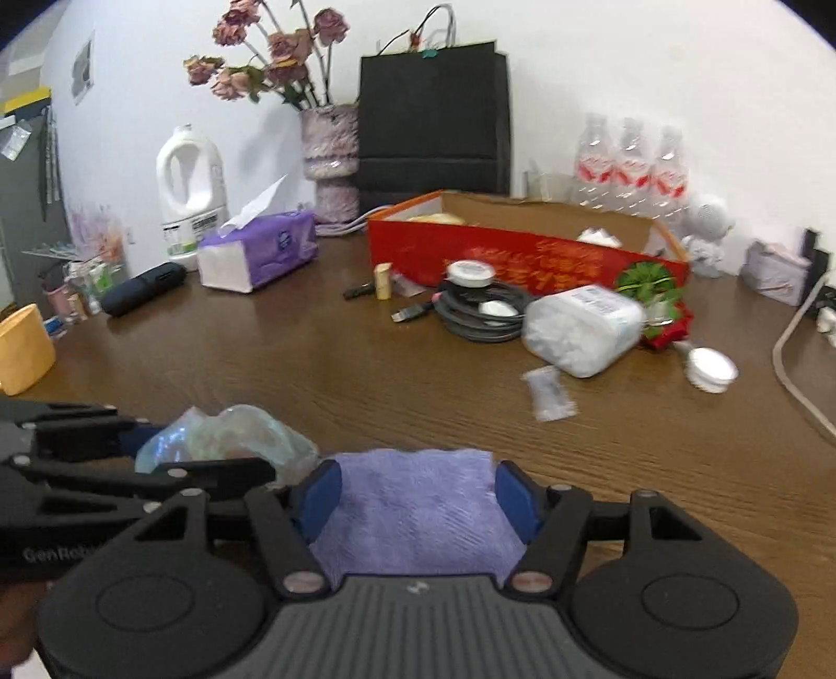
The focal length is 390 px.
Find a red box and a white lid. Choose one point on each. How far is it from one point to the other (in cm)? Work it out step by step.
Red box: at (526, 239), depth ~ 33.0 cm
White lid: at (465, 272), depth ~ 34.2 cm
Offset across the image ~ 6.4 cm
Depth offset = 34.2 - 33.0 = 1.2 cm
Total distance = sqrt(offset across the image**2 + depth offset**2) = sqrt(6.4**2 + 1.2**2) = 6.5 cm
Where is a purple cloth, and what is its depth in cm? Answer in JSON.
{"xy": [425, 512], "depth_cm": 16.5}
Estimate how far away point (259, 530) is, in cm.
7.0
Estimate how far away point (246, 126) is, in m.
0.785
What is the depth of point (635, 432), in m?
0.213
